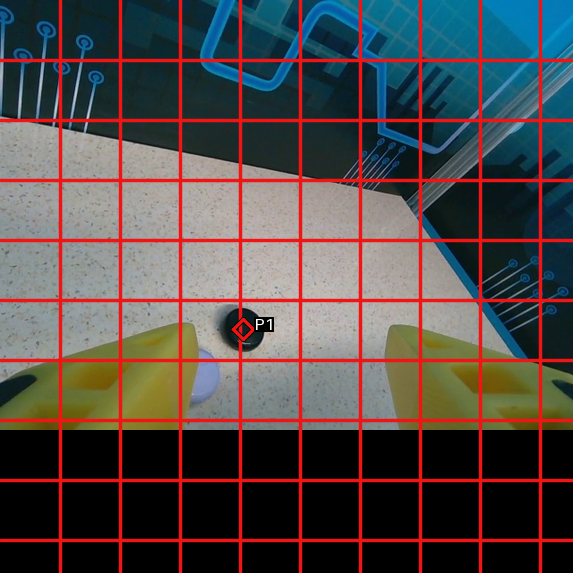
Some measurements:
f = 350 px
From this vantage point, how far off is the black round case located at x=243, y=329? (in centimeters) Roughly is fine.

About 38 cm.

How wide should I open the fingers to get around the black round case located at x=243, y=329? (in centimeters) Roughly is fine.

About 5 cm.

